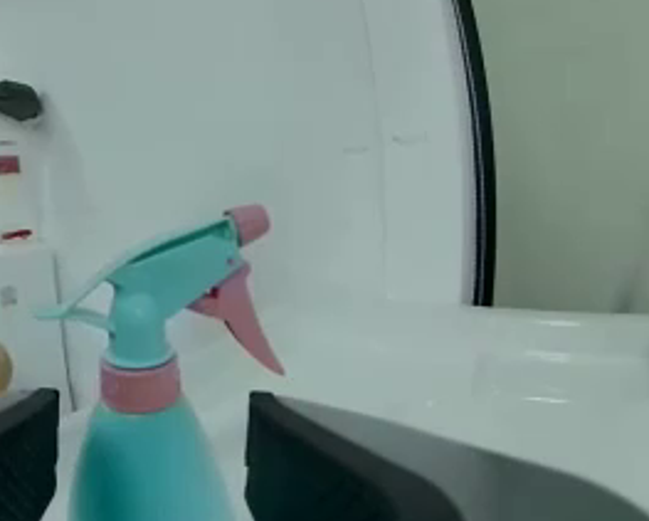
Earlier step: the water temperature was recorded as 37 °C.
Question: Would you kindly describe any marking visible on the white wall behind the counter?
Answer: Thin vertical line and faint smudges.

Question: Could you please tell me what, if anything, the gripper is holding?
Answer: Nothing; its jaws are open.

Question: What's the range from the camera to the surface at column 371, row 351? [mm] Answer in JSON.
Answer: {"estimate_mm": 458}

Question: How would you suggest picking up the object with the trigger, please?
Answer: Grip its body, avoiding the trigger.

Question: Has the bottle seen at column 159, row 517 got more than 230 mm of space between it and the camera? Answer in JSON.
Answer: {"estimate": false}

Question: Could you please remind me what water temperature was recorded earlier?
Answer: The water temperature recorded earlier was 37 °C.

